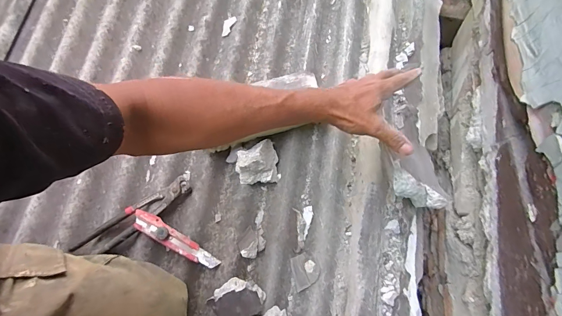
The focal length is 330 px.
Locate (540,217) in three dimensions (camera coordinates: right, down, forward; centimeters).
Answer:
(31.1, 7.1, 39.6)

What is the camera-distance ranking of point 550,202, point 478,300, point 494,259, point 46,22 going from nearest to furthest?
point 550,202 < point 494,259 < point 478,300 < point 46,22

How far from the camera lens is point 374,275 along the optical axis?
20.68 inches

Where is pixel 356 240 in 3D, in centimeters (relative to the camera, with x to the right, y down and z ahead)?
(12.7, 13.9, 55.4)

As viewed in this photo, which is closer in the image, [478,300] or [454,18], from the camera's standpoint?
[478,300]

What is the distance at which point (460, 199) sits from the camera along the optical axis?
2.043 feet

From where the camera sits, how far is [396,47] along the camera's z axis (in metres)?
0.676

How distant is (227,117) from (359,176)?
316mm

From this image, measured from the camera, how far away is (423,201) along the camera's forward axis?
50.9cm

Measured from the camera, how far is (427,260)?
2.384 ft

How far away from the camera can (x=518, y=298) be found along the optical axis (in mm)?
422

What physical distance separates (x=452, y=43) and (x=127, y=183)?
0.827 metres

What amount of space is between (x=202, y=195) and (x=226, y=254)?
0.372ft

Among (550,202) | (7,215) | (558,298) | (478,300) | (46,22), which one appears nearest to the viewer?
(558,298)

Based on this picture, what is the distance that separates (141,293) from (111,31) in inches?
22.71

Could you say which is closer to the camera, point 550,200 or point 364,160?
point 550,200

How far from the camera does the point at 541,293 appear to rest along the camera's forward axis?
1.249 feet

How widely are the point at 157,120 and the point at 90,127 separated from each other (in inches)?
3.68

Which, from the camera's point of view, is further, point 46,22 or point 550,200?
point 46,22

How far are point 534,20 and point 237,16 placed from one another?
20.79 inches

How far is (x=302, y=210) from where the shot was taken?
1.920 feet

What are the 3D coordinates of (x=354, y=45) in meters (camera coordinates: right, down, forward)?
(0.150, -0.232, 0.681)

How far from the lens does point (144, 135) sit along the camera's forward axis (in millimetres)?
344
